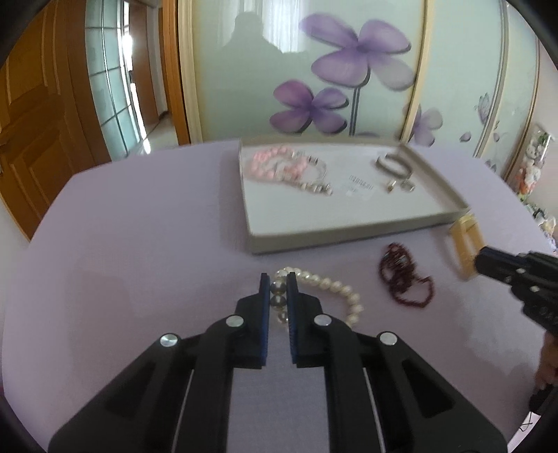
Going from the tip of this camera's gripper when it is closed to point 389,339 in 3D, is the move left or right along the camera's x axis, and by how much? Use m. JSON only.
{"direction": "right", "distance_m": 0.039}

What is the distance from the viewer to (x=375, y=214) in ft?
0.75

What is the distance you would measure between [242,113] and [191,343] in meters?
0.69

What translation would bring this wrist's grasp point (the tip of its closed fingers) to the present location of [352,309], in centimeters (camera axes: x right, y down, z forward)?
(5.8, 2.9, 2.0)

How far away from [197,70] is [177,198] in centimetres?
50.6

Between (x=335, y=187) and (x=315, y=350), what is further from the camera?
(x=335, y=187)

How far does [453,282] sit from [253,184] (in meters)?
0.26

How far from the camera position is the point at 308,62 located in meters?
0.51

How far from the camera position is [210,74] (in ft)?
1.62

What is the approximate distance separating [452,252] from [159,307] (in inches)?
12.25

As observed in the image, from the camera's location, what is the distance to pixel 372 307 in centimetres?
15.4

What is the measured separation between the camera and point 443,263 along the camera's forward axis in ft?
0.60

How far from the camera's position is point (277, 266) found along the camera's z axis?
180 millimetres

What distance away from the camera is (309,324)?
3.02 inches

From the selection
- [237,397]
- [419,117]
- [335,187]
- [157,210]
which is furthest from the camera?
[419,117]

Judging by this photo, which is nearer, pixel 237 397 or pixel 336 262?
pixel 237 397

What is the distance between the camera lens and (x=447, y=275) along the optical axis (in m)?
0.17

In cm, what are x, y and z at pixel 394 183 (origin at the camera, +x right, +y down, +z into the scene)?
(16.1, -6.1, 26.2)

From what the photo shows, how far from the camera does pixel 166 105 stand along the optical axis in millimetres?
2821

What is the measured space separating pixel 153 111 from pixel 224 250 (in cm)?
350.8

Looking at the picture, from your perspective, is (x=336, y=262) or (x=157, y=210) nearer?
(x=336, y=262)

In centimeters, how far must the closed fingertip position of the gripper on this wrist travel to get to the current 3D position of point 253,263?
5.5

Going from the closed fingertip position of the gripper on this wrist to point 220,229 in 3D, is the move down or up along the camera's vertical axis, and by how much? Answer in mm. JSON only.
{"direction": "up", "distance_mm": 33}

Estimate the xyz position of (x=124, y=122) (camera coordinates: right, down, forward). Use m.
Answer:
(-1.652, -1.128, 1.648)

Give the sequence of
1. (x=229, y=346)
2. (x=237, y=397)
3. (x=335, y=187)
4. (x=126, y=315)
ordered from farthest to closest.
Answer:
(x=335, y=187)
(x=126, y=315)
(x=237, y=397)
(x=229, y=346)

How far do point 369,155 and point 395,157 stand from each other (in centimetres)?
5.3

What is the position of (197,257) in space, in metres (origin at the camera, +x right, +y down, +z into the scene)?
(-0.072, 0.027, 0.182)
